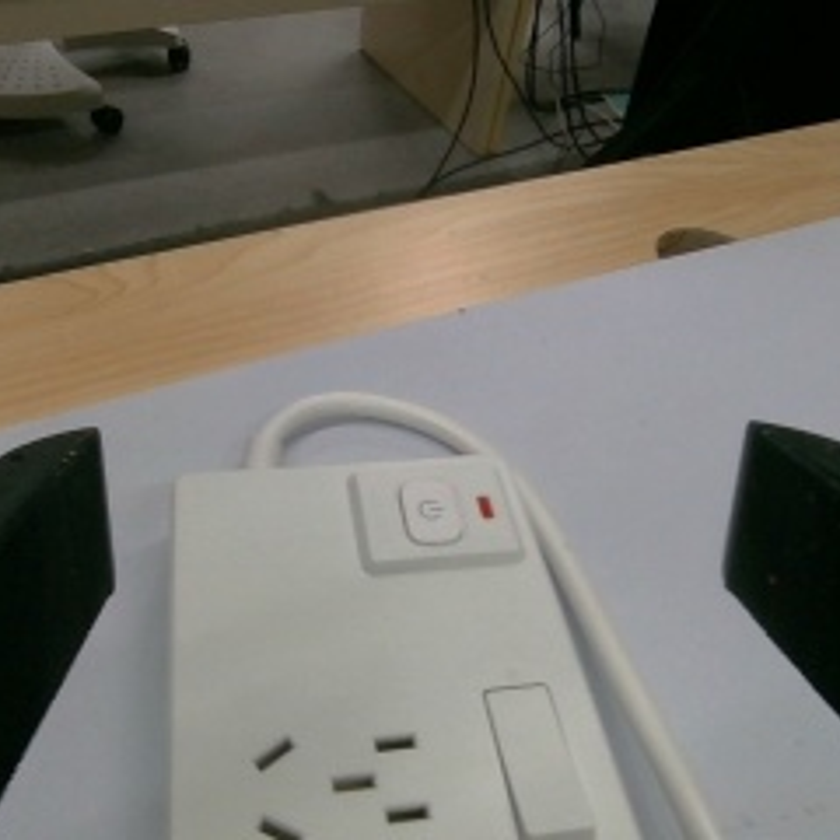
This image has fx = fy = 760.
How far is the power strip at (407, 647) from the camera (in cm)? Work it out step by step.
Physical size ~ 8.4 cm
Endpoints: (173, 647), (572, 647)
Size in pixels = 572 - 173 = 399 px
Depth = focal length * physical size / size in pixels = 760 * 8.4 / 399 = 16.0 cm
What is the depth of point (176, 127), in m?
1.634
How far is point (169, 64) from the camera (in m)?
1.816
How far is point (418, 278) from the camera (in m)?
0.319
